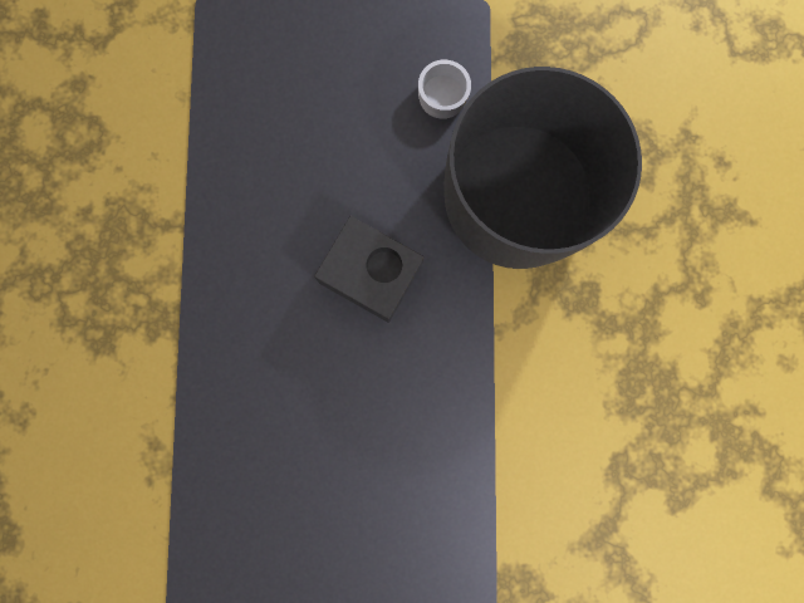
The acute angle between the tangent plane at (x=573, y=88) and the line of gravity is 1 degree.
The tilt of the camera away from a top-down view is 7 degrees.
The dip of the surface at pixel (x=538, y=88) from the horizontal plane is 89 degrees.
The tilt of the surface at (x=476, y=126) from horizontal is 86 degrees.
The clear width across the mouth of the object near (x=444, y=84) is 3.4cm.
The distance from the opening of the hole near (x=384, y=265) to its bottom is 1.5cm.
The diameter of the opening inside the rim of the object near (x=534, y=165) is 11.8cm.
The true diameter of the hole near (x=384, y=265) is 2.5cm.
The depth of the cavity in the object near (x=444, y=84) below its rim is 1.6cm.
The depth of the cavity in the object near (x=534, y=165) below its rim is 8.1cm.
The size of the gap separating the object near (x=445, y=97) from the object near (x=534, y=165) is 2.0cm.
